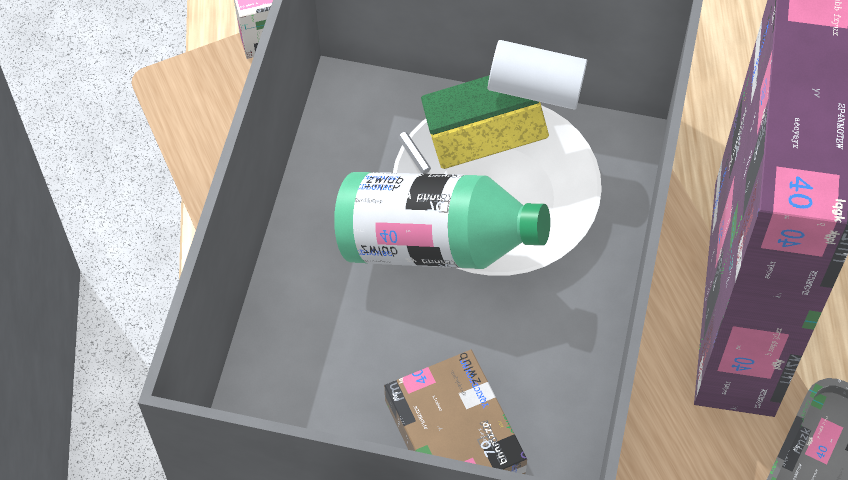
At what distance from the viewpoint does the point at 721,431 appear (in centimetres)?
123.0

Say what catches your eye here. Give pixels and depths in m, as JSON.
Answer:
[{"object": "bottle", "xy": [433, 220], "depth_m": 1.202}, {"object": "sponge", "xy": [480, 122], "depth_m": 1.268}]

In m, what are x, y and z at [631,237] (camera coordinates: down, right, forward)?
(-0.002, 0.160, 1.305)

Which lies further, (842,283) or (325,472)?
(842,283)

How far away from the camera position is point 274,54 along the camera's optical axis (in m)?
1.219

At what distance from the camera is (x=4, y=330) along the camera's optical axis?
1.811m

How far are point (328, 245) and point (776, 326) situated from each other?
36.4cm

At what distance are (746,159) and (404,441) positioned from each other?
0.321 meters

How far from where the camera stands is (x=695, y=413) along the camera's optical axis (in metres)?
1.237

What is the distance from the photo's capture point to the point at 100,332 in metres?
2.216

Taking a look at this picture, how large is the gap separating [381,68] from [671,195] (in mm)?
258

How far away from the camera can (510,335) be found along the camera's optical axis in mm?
1265

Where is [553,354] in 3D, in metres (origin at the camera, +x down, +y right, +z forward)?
(0.085, 0.096, 1.258)

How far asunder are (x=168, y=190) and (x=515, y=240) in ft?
3.908

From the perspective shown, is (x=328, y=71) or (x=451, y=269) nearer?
(x=451, y=269)

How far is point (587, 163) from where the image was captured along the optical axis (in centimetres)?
131.3

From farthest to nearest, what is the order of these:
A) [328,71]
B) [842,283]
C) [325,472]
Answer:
[328,71] > [842,283] > [325,472]

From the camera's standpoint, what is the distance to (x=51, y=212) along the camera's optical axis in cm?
208.5
